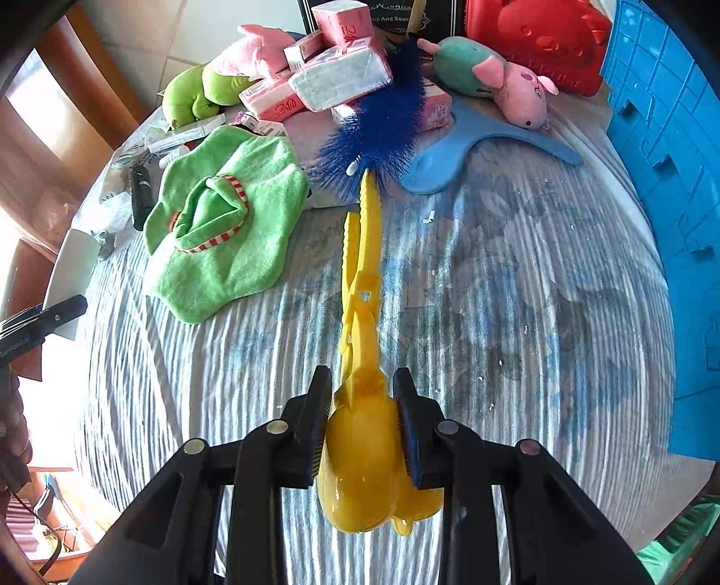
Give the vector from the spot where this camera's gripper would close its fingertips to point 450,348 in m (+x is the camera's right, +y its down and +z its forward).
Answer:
(0.068, -0.004, 0.072)

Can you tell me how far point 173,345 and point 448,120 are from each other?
1.292 feet

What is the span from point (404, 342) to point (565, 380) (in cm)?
14.6

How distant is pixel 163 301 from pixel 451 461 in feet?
0.905

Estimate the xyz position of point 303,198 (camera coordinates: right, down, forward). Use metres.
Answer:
(-0.049, -0.093, 0.226)

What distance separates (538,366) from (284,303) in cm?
21.8

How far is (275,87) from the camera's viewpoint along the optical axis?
26.5 centimetres

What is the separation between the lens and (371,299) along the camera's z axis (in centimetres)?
12.2

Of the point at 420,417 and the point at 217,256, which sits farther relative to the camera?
the point at 217,256

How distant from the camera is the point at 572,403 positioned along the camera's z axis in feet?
0.563

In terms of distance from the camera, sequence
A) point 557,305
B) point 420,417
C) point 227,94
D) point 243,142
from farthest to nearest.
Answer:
point 227,94 > point 243,142 > point 557,305 > point 420,417

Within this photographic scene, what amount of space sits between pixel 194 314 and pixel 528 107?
45.1 cm

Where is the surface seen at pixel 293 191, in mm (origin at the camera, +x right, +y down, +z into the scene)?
(-57, -98, 221)

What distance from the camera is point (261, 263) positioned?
22.4 cm

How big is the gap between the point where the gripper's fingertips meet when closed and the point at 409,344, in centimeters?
8.5

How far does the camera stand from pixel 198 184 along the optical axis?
0.801 ft

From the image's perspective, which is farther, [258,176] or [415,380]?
[258,176]

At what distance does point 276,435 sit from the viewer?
70mm

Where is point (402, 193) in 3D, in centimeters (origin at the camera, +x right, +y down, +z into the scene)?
(4.2, -10.7, 24.8)

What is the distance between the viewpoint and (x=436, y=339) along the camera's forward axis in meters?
0.204

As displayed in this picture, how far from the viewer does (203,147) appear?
244 mm

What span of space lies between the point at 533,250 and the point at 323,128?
280 mm

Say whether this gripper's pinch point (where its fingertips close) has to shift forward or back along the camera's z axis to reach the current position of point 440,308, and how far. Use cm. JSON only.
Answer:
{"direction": "forward", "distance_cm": 8.2}

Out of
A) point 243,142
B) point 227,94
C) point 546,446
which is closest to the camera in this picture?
point 546,446

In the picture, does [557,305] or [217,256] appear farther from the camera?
[217,256]

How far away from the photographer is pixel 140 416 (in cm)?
20.8

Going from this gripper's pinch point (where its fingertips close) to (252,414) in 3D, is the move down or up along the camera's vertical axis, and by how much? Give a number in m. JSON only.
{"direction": "down", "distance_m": 0.052}
